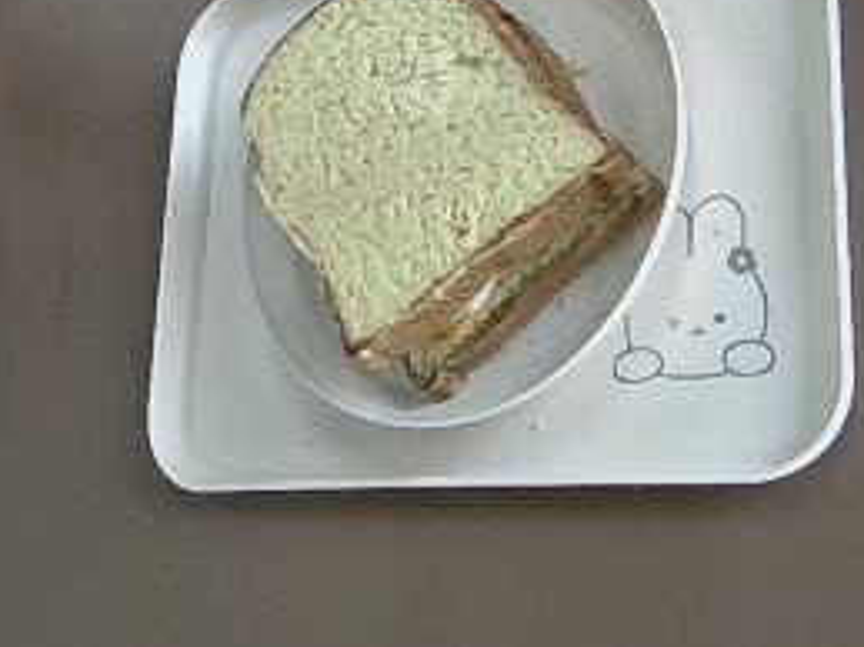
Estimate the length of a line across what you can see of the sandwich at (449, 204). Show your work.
True size ≈ 14.7 cm
Opposite edges: (288, 34), (545, 305)
Size in the image = √((545 − 288)² + (305 − 34)²) = 373 px
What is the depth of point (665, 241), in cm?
54.2
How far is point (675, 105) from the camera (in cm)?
54.1
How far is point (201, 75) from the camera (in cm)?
69.8
